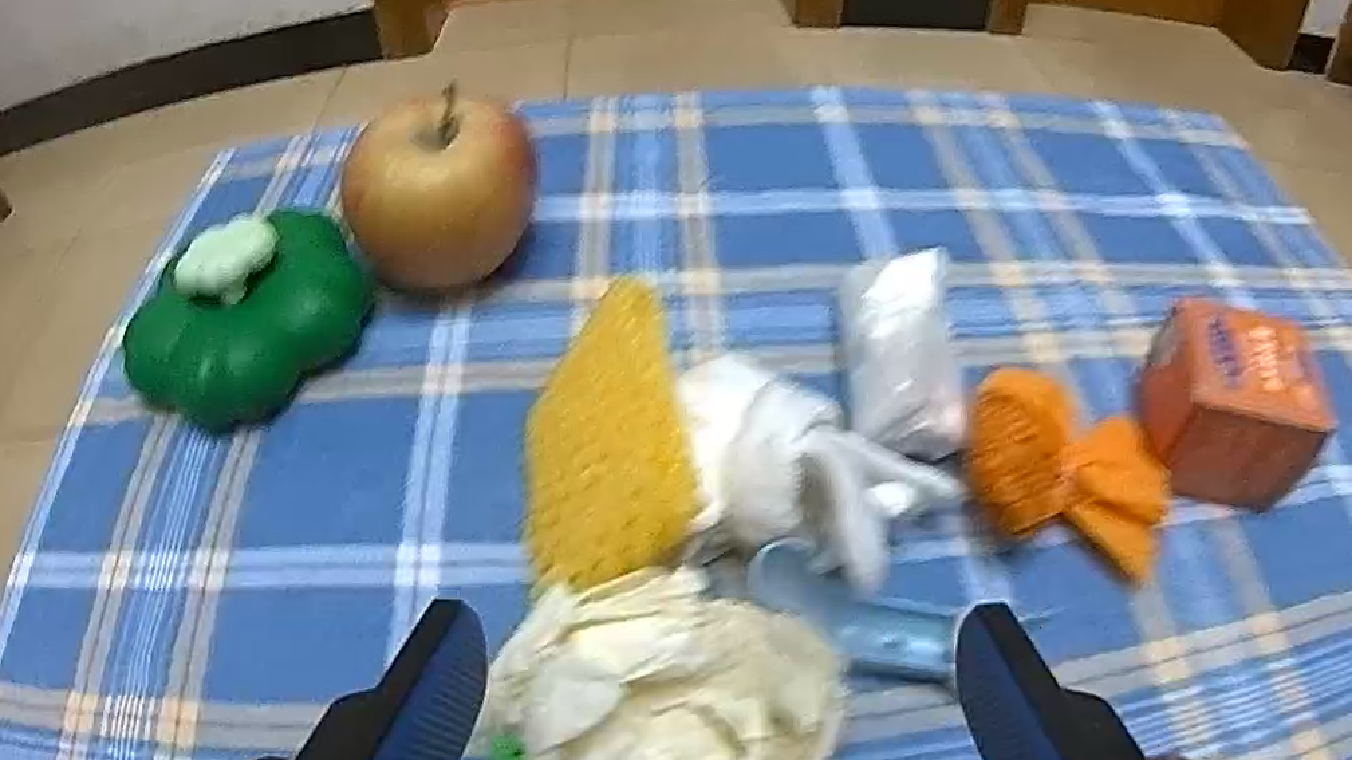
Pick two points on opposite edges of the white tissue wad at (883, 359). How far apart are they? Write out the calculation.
Physical span ≈ 3.2 cm
Opposite edges: (845, 364), (953, 352)
Span in pixels = √((953 − 845)² + (364 − 352)²) = 109 px
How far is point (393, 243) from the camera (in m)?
0.247
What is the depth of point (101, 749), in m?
0.161
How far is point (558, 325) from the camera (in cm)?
26.8
